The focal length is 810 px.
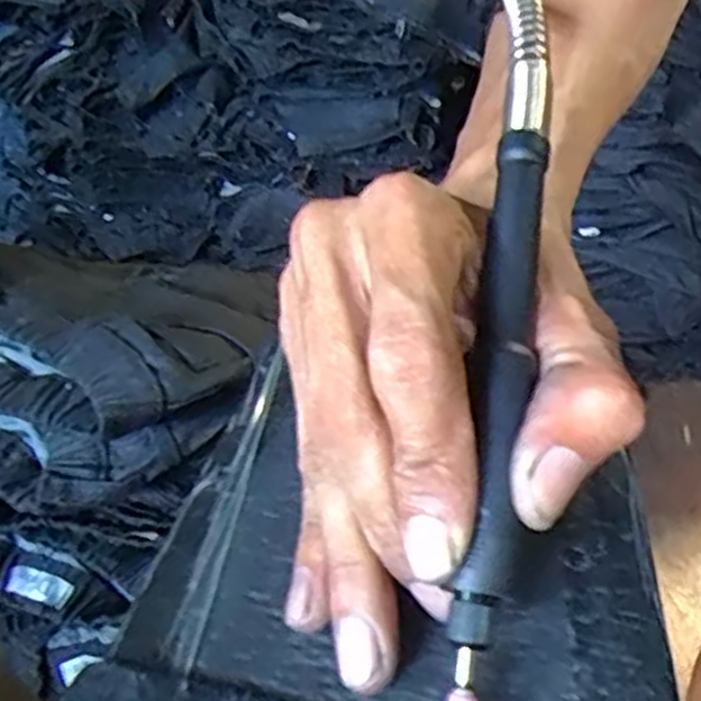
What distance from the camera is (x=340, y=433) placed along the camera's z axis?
0.598 feet

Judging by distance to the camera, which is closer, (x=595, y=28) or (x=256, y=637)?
(x=256, y=637)

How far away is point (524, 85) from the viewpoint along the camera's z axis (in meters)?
0.22

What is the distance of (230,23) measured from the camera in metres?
1.24

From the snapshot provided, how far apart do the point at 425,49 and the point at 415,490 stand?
1.12 meters

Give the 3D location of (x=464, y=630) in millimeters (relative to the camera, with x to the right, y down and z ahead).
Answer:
(25, 61, 175)

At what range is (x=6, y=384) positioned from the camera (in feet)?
1.75

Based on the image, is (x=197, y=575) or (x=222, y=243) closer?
(x=197, y=575)

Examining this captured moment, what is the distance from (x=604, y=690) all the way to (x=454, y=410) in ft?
0.25

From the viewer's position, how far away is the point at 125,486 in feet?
1.78

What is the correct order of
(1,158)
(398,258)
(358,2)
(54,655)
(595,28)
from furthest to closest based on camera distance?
(1,158)
(358,2)
(54,655)
(595,28)
(398,258)

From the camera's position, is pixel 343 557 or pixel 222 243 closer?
pixel 343 557

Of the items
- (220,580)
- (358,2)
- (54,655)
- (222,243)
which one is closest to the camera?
(220,580)

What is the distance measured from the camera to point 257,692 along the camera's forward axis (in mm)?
187

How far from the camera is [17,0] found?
1.38 m

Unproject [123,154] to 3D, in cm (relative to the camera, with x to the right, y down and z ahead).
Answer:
(-41.8, -36.1, 151.8)

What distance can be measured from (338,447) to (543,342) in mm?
58

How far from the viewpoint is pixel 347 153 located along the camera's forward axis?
4.111 ft

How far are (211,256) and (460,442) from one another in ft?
4.70

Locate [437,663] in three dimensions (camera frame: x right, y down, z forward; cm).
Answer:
(2.1, 7.4, 19.0)

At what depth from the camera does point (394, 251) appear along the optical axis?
18.4 centimetres

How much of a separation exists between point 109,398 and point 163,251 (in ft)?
3.69

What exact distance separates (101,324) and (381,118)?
78.0 cm
